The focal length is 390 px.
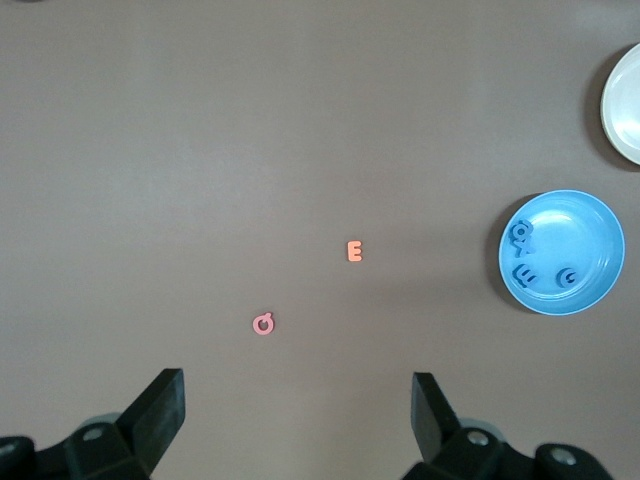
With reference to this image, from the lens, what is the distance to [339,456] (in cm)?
65.9

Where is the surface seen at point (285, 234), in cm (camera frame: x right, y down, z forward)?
(-6.0, -1.6, 62.4)

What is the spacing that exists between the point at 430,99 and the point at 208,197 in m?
0.383

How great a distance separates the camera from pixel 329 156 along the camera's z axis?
0.613m

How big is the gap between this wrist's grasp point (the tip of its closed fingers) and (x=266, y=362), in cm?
50.5

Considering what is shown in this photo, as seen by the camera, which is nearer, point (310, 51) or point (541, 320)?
point (310, 51)

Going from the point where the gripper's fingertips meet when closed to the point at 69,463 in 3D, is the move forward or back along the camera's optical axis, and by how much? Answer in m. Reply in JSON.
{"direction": "back", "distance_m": 0.069}

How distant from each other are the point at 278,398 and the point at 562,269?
514 millimetres

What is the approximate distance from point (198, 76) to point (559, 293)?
67.5cm

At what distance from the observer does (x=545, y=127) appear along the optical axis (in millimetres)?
609

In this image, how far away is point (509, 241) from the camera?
616mm

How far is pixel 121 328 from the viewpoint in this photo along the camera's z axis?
2.090ft

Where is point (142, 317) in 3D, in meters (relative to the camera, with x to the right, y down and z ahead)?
(-0.298, 0.121, 0.636)

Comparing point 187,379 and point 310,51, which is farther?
point 187,379

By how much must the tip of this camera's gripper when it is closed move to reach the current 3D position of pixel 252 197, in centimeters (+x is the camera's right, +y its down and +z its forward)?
(-10.2, -13.7, 45.5)

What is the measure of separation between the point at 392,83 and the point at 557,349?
0.514m

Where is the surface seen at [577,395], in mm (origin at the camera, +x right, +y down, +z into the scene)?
(431, 256, 650)

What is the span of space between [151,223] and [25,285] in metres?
0.235

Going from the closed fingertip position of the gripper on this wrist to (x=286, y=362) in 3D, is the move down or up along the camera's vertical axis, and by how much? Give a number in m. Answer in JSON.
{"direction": "down", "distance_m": 0.134}

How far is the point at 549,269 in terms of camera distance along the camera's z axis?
626 mm

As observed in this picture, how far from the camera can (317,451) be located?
2.161ft

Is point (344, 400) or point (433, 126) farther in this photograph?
point (344, 400)

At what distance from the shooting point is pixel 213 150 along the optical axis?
24.08 inches

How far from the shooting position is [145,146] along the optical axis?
611mm

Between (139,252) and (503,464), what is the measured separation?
631 millimetres
